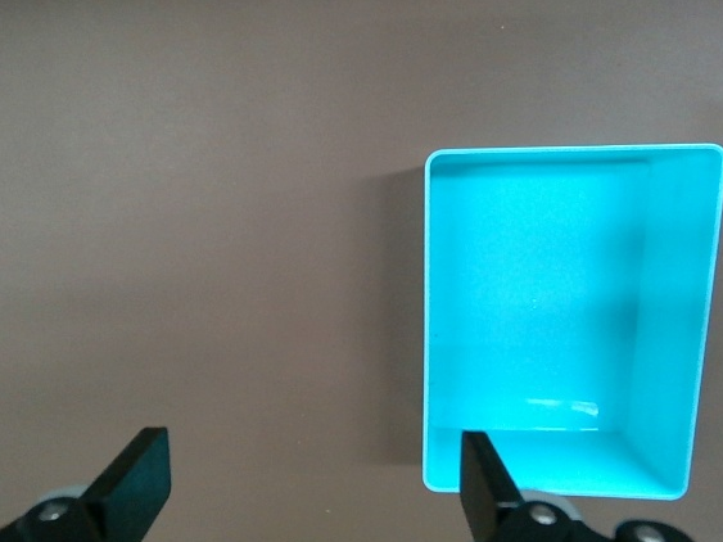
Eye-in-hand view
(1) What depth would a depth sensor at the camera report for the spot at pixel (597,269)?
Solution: 51.9 cm
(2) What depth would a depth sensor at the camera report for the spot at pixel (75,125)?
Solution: 53.2 cm
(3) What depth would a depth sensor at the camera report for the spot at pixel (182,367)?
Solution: 57.8 cm
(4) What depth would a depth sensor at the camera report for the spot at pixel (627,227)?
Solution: 50.8 cm
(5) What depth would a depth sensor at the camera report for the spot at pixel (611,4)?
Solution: 47.1 cm
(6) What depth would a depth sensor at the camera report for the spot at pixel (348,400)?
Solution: 57.0 cm
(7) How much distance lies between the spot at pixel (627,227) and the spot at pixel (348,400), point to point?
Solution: 34.9 cm
